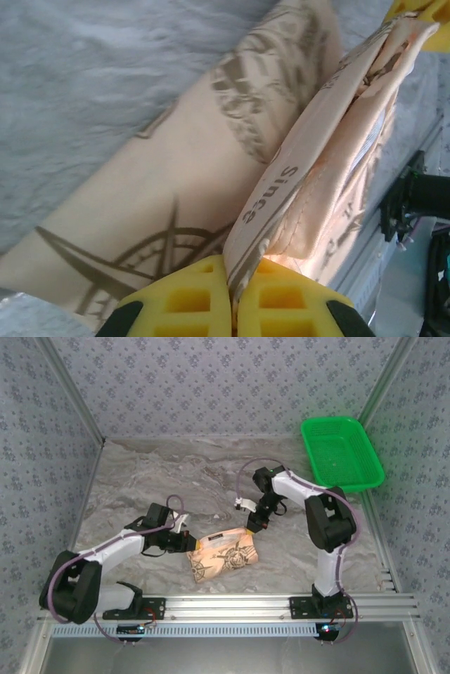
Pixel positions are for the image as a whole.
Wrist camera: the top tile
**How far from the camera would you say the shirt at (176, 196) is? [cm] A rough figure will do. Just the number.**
13

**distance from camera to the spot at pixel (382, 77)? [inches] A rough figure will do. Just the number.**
5

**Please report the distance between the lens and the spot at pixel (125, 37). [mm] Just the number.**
109

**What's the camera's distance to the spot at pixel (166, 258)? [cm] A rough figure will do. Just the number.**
13

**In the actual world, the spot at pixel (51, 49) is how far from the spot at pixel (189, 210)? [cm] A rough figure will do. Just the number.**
8

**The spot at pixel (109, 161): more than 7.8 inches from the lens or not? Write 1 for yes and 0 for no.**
0

